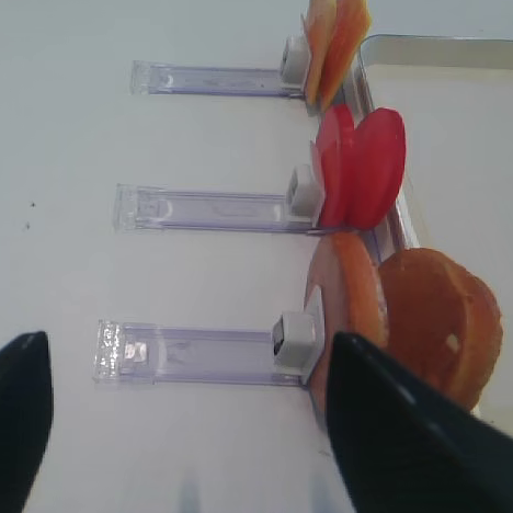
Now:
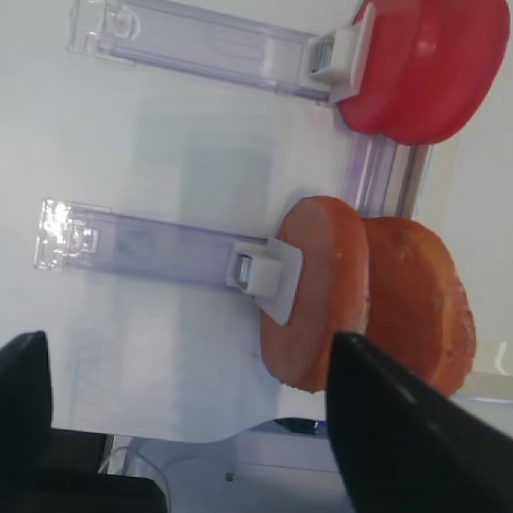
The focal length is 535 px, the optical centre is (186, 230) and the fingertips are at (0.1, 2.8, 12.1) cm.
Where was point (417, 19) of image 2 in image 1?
[339, 141]
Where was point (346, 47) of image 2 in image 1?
[307, 173]
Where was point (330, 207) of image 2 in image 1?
[333, 245]
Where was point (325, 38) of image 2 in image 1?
[292, 177]
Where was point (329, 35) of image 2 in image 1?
[293, 172]
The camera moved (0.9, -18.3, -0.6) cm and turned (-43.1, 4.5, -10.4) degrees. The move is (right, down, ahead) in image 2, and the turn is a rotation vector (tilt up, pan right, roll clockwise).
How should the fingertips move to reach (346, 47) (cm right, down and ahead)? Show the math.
Same point in image 1: (307, 173)
Lens distortion: small
With the camera's turn undone = (307, 173) rotated by (43.1, -4.5, 10.4) degrees = (370, -339)
Parallax in y = -339 - 47 = -386 px
Pixels from centre = -339 - 230 = -569 px
Depth = (focal length * move down - pixels from centre * move ahead) / parallax = (535 * (-18.3) - (-569) * (-0.6)) / (-386) = (-9790.5 - 341.4) / (-386) = -10131.9 / (-386) = 26.2 cm
Right of the camera: about 7.8 cm
Down from the camera: about -8.8 cm
From the fingertips = (right, down, depth) - fingertips = (7.8, -8.8, 26.2) - (0.1, 2.8, 12.1) = (7.7, -11.6, 14.1) cm
Would the fingertips close on that exact spot? no
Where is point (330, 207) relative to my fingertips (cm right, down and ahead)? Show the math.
Same point in image 1: (333, 245)
Lens distortion: small
With the camera's turn undone = (333, 245) rotated by (43.1, -4.5, 10.4) degrees = (362, -198)
Parallax in y = -198 - 207 = -405 px
Pixels from centre = -198 - 230 = -428 px
Depth = (focal length * move down - pixels from centre * move ahead) / parallax = (535 * (-18.3) - (-428) * (-0.6)) / (-405) = (-9790.5 - 256.8) / (-405) = -10047.3 / (-405) = 24.8 cm
Right of the camera = (x - centre x) * depth / focal length = (330 - 186) * 24.8 / 535 = 6.7 cm
Down from the camera = (y - centre y) * depth / focal length = (207 - 230) * 24.8 / 535 = -1.1 cm
From the fingertips = (right, down, depth) - fingertips = (6.7, -1.1, 24.8) - (0.1, 2.8, 12.1) = (6.6, -3.9, 12.7) cm
Would the fingertips close on that exact spot? no
